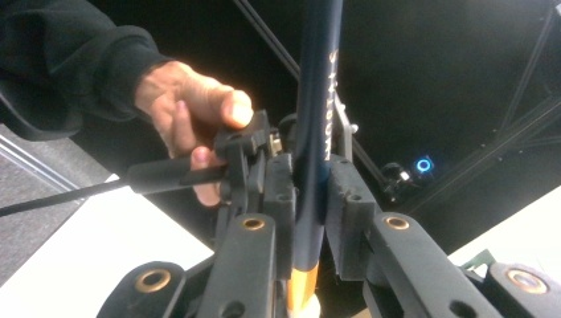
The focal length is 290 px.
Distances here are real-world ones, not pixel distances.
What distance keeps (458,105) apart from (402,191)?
0.453 m

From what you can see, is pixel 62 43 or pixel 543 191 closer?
pixel 62 43

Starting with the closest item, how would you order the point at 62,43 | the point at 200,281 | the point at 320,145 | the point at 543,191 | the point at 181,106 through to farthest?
the point at 200,281, the point at 320,145, the point at 181,106, the point at 62,43, the point at 543,191

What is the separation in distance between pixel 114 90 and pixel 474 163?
1366 mm

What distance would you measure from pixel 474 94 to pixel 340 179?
1.379 m

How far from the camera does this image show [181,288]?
55mm

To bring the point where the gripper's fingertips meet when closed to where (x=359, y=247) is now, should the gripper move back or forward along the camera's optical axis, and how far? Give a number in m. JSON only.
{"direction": "back", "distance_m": 0.035}

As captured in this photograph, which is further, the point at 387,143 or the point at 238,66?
the point at 387,143

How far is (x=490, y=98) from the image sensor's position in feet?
3.882

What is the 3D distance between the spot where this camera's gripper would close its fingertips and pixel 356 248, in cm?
4.1

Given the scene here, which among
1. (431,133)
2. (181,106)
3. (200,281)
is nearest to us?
(200,281)

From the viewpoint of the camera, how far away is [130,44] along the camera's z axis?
0.259 metres

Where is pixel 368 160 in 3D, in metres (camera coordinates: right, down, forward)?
(0.410, 0.006, 1.336)

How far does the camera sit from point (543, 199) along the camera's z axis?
104.6 centimetres

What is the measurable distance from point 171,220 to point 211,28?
2.741 feet

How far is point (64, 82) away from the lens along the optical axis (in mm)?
270

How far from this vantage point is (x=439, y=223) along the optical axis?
127.7cm

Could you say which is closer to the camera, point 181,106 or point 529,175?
point 181,106

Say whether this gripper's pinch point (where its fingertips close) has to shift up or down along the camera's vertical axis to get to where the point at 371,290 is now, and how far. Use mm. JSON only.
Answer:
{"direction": "down", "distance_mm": 26}

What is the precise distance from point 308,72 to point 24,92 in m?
0.352

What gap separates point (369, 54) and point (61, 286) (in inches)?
45.83

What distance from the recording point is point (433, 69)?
1155 mm

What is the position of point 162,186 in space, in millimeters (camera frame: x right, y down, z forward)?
(-97, 22, 237)

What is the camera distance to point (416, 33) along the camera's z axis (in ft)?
3.626

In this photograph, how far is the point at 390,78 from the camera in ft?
3.861

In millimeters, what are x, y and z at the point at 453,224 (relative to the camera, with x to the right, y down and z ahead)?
(747, 279, 1234)

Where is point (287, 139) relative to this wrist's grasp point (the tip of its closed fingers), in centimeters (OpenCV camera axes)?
(-0.3, -2.1, 9.6)
